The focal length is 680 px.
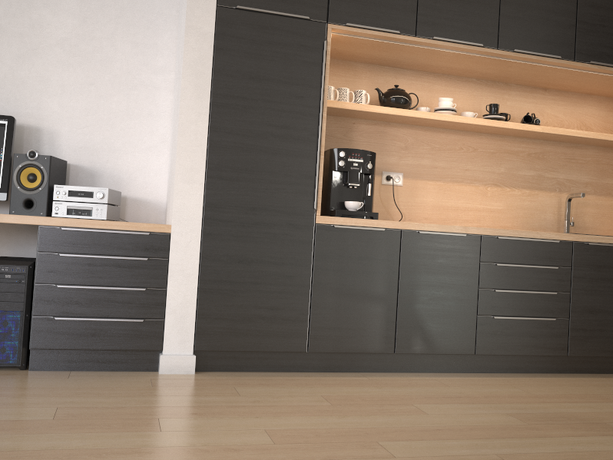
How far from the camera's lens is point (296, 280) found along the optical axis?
3636 millimetres

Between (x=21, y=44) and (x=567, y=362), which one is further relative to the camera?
(x=567, y=362)

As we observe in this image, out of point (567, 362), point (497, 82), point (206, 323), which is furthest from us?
point (497, 82)

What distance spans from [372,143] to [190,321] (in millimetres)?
1701

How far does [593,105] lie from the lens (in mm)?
4815

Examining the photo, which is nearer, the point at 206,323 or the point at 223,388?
the point at 223,388

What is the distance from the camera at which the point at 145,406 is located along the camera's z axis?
2.78 metres

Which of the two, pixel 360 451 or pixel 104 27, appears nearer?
pixel 360 451

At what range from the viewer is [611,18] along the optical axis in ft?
13.6

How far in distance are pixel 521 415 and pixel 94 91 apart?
2863mm

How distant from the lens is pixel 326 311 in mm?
3677

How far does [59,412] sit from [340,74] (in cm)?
266

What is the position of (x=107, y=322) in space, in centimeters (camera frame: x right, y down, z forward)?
(-98, 46, 339)

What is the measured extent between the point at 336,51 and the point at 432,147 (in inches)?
36.1

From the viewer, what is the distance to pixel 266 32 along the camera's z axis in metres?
3.60

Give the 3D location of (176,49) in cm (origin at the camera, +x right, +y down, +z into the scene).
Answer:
(-78, -108, 406)

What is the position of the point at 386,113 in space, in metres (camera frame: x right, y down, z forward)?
(0.48, -0.71, 4.13)

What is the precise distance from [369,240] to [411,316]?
0.49 m

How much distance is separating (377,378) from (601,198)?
235 centimetres

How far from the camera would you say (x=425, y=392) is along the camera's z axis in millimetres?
3346

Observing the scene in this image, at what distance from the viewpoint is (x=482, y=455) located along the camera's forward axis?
2.37 meters

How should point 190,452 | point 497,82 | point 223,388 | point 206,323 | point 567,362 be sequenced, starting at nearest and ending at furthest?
point 190,452
point 223,388
point 206,323
point 567,362
point 497,82

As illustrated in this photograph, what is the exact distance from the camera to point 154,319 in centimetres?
347
